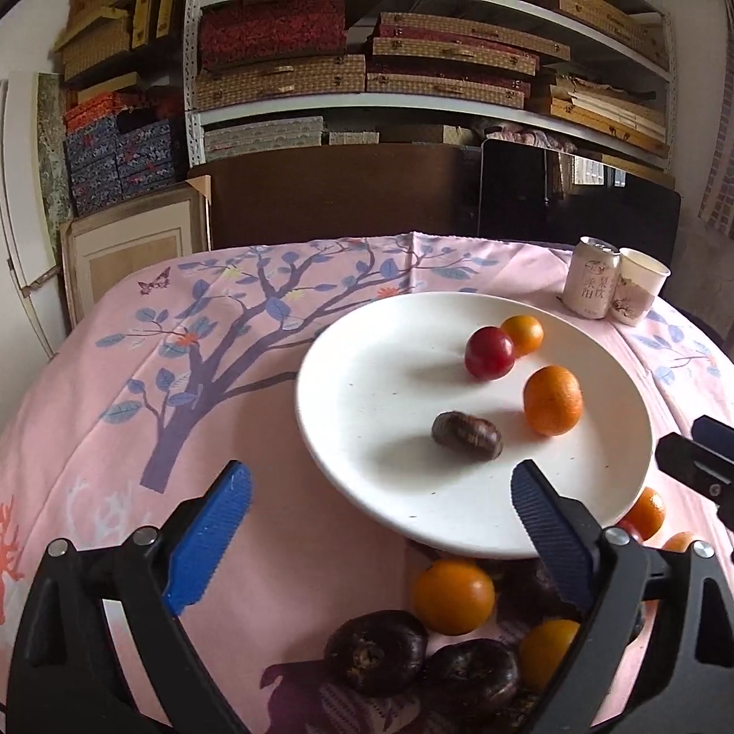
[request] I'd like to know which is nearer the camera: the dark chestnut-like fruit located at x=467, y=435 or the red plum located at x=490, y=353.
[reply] dark chestnut-like fruit
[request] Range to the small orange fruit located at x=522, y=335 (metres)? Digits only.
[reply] 0.276
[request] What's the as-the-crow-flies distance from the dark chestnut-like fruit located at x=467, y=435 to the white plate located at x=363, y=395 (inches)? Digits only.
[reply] 3.4
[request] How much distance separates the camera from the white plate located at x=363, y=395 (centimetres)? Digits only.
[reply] 25.1
